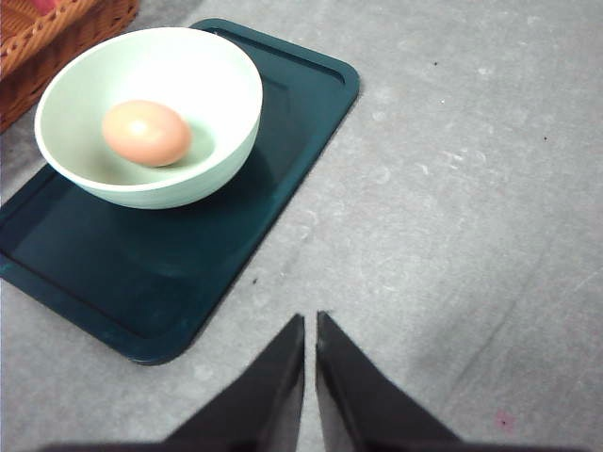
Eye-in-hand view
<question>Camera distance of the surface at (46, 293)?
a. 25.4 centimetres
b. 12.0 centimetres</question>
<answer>a.</answer>
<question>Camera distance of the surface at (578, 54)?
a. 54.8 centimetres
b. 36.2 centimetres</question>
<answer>b.</answer>
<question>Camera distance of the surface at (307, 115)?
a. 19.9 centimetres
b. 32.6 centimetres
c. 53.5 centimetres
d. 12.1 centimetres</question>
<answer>b.</answer>
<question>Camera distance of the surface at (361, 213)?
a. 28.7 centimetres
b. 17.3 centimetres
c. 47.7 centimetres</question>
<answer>a.</answer>
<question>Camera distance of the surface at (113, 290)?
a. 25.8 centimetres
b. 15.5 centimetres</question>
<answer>a.</answer>
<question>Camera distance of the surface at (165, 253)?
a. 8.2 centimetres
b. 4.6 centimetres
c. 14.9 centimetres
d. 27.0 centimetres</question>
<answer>d.</answer>
